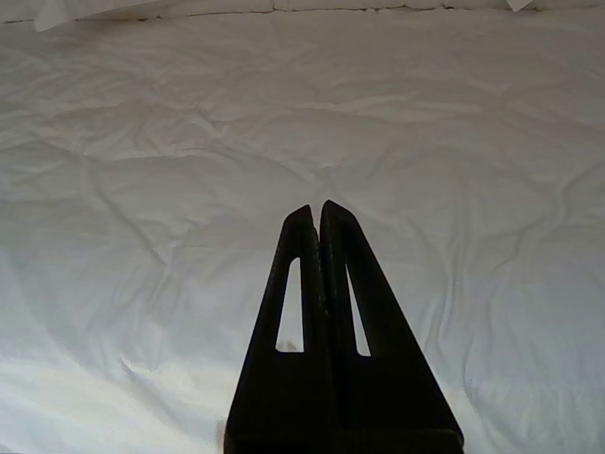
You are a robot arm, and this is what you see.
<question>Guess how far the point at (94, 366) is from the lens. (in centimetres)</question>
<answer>Around 39.5 centimetres.</answer>
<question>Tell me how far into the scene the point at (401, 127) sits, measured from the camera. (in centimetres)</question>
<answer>Around 67.0 centimetres.</answer>
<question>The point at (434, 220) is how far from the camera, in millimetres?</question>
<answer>Around 507 millimetres.</answer>
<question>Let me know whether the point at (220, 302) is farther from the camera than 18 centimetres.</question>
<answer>Yes.</answer>
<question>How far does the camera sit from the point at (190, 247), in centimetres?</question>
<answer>Around 47.1 centimetres.</answer>
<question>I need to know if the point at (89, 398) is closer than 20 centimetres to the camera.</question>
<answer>No.</answer>
